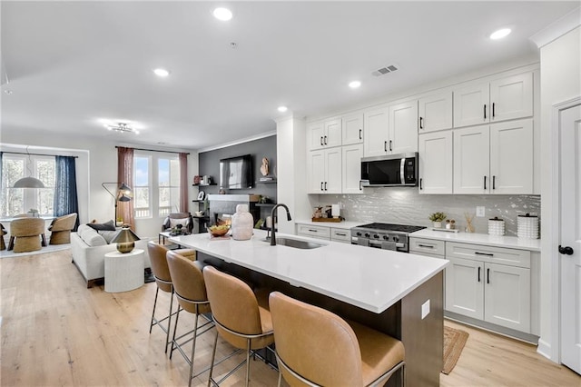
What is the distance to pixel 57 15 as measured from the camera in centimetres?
201

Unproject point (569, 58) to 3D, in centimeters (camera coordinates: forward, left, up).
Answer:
(213, -217, 105)

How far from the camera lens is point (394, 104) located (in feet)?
11.8

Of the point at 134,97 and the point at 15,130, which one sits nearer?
the point at 134,97

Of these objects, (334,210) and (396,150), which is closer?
(396,150)

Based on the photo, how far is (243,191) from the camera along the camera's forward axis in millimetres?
6996

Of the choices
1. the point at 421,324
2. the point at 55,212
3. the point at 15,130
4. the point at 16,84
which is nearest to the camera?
the point at 421,324

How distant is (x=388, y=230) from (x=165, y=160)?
6.92m

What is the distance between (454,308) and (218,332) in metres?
2.47

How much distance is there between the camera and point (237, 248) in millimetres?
2271

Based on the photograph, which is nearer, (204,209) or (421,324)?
(421,324)

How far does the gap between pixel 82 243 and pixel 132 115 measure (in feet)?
7.26

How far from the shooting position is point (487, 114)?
2.88m

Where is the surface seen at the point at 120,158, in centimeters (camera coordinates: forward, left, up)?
(707, 439, 90)

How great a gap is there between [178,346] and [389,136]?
3.33 m

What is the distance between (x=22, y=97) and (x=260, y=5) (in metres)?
3.84

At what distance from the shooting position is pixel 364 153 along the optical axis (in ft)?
12.9

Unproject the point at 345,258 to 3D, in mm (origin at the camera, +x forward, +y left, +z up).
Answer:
(1915, -383, -453)

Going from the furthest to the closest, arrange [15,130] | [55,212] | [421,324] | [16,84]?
[55,212]
[15,130]
[16,84]
[421,324]

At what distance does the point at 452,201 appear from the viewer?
135 inches

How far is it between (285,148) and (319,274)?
341 cm

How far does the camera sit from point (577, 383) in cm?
199

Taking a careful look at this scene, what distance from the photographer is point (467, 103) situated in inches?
119
